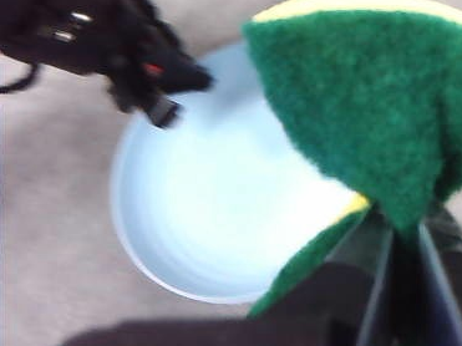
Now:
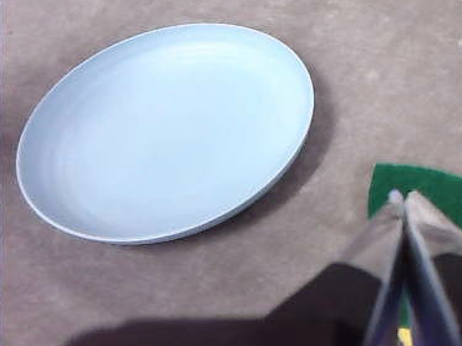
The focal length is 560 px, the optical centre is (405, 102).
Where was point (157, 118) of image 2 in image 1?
[243, 147]
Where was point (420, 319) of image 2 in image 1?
on the gripper
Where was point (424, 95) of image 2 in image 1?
out of view
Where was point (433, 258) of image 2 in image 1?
on the gripper
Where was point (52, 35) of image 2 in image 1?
hidden
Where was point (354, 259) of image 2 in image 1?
on the gripper
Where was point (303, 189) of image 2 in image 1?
hidden
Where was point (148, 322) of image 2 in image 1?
on the gripper
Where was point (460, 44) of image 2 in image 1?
out of view
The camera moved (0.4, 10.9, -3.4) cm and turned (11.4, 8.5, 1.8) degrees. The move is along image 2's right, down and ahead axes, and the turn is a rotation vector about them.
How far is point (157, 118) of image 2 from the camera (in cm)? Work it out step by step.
Same point in image 1: (243, 147)
Lens distortion: small
Without the rotation = (243, 147) rotated by (-11.4, -8.5, -1.8) degrees = (143, 276)
Shift in y = 276 - 118 = 158 px
Pixels from centre = 276 - 102 = 174 px
Depth = (focal length · move down - pixels from centre · move ahead) / shift = (560 · 10.9 - 174 · (-3.4)) / 158 = (6104 - (-591.6)) / 158 = 6695.6 / 158 = 42.4 cm
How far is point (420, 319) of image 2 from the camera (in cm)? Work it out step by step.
Same point in image 1: it moves with the camera, so can't triangulate
Depth ≈ 10.5 cm
